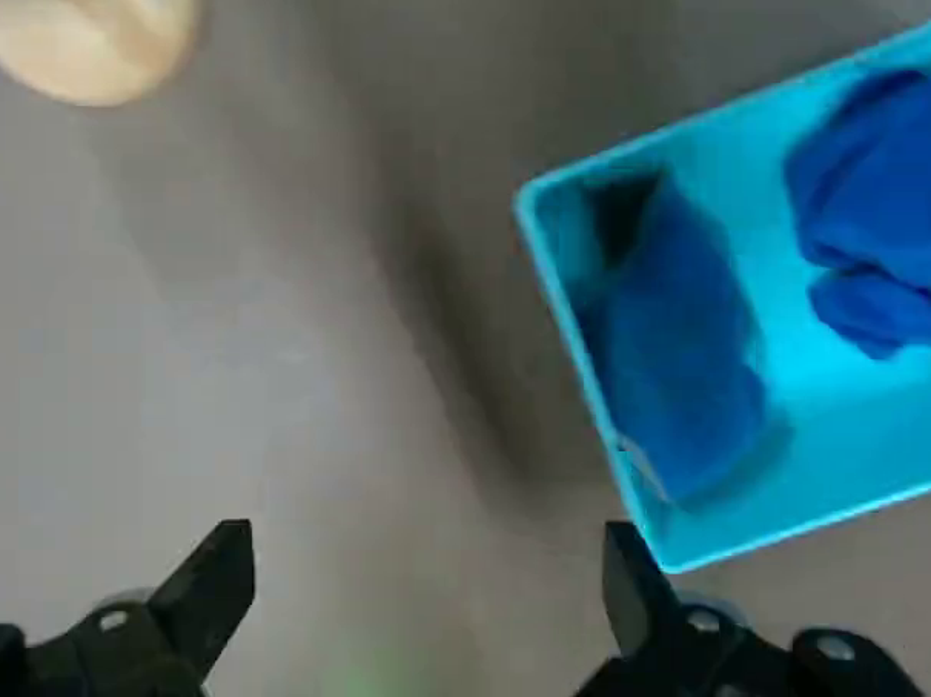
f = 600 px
how far do I still have to push forward to be even with the box seen at (x=845, y=438)
=> about 23.5 cm
Which direction and how far sideways to align the fingertips with the box seen at (x=845, y=438)?
=> right: 25.7 cm
